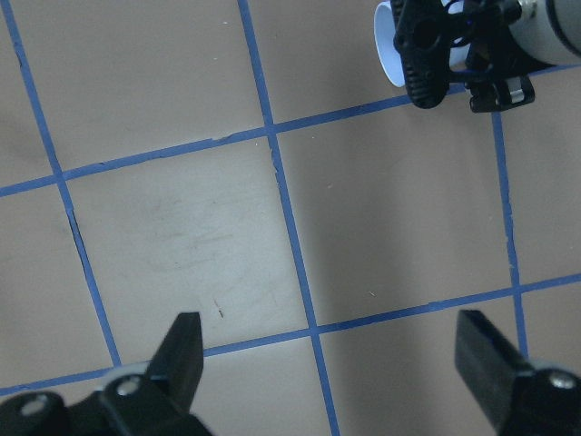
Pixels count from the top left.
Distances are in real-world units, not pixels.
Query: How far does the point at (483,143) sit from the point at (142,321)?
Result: My estimate is 43.5 cm.
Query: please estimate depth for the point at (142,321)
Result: Estimated at 49.8 cm.
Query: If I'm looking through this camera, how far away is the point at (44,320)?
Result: It's roughly 49.8 cm from the lens.
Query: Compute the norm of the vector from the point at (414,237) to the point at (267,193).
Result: Estimated: 17.2 cm.
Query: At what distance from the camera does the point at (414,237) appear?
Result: Its depth is about 47.8 cm.
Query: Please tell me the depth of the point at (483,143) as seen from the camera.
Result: I'd say 45.8 cm.
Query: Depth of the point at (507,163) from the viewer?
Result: I'd say 46.2 cm.
